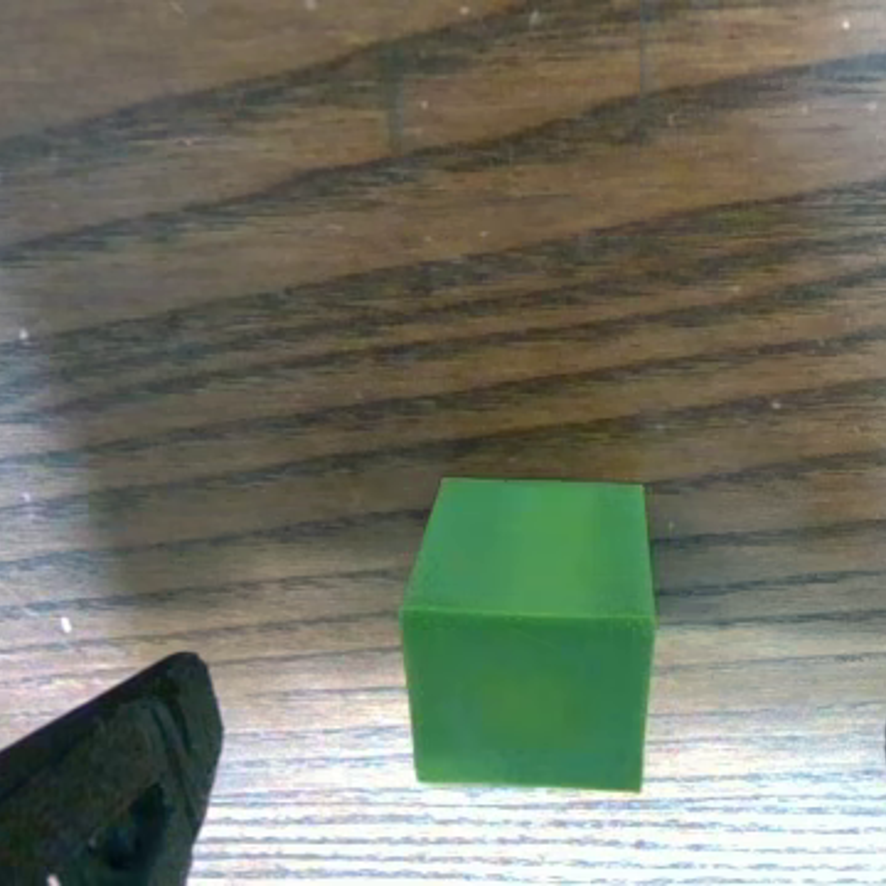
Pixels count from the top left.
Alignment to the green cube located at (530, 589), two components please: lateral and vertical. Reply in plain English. Aligning the claw with the green cube located at (530, 589) in the tool frame takes 3 millimetres to the left and 21 millimetres up.
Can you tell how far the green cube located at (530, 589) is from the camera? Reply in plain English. The distance between the lens and the green cube located at (530, 589) is 84 millimetres.
